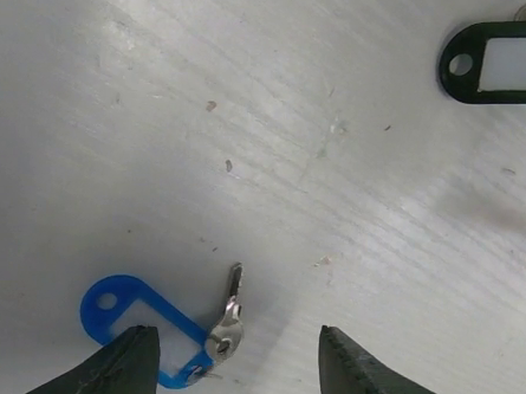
Measured at the fingertips, my distance to the blue tag near (118,291) is 3.7 centimetres.
The TCP must translate sideways to align with the small silver key near (226,333), by 0.4 centimetres left.
For the fingertips to be even with the small silver key near (226,333), the arm must advance 1.2 centimetres.
